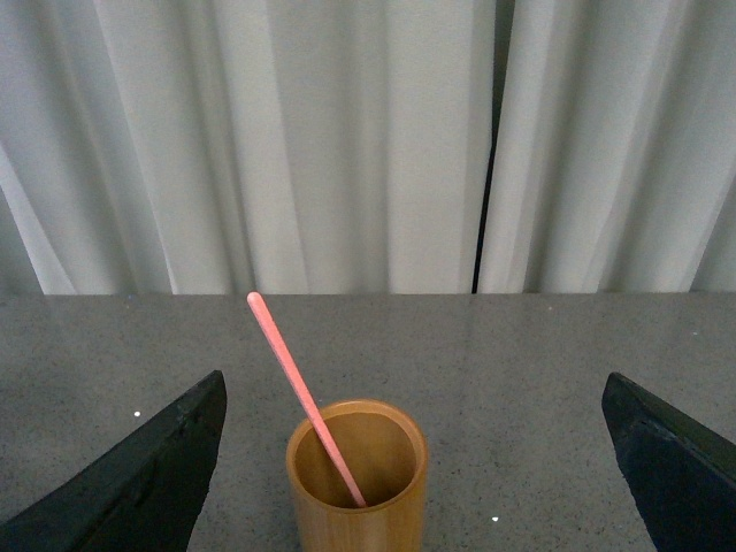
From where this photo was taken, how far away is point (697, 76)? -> 544 millimeters.
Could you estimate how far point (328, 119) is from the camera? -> 550 millimeters.
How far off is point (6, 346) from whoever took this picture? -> 573 millimeters.
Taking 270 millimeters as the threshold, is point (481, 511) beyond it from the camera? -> Yep.
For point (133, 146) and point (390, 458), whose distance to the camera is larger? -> Point (133, 146).
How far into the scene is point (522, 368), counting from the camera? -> 526 millimeters.
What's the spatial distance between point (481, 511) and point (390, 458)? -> 122 millimeters.
